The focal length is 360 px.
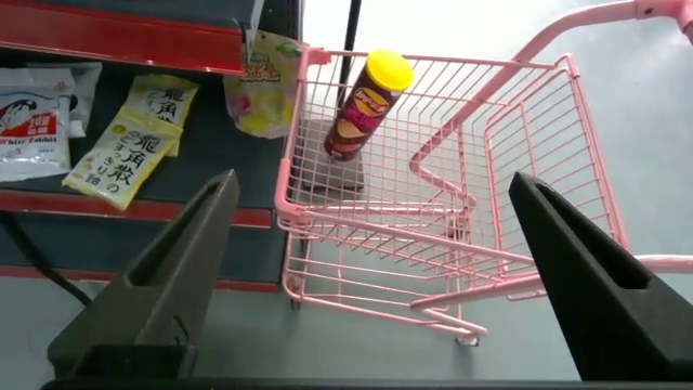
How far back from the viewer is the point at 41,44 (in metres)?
0.31

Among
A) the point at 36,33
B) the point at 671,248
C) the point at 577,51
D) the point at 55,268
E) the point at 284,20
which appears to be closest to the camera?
the point at 36,33

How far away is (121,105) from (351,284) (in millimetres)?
785

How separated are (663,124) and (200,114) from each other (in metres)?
2.14

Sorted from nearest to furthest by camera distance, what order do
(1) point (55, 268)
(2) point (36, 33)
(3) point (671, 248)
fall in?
(2) point (36, 33) → (1) point (55, 268) → (3) point (671, 248)

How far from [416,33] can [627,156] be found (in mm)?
1151

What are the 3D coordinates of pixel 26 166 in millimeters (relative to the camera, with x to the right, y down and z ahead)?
(-574, -55, 639)

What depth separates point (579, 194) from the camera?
1.44m

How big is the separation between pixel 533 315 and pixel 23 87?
1.51 m

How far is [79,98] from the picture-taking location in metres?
0.70

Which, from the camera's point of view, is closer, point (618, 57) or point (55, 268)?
point (55, 268)

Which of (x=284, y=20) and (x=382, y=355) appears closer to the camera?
(x=284, y=20)

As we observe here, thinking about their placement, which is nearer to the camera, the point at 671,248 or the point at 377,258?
the point at 377,258

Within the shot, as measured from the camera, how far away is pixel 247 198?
2.245 feet

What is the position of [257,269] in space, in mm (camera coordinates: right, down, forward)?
(-250, 207, 1013)

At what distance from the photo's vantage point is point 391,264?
3.955 feet

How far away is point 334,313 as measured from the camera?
1.12 m

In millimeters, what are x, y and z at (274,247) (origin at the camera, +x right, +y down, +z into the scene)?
(-206, 149, 1039)

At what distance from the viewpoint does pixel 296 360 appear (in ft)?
3.44

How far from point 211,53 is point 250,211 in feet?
1.32

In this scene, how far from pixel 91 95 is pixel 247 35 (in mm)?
602

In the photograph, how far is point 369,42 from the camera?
67.66 inches

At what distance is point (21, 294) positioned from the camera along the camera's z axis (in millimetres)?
1034
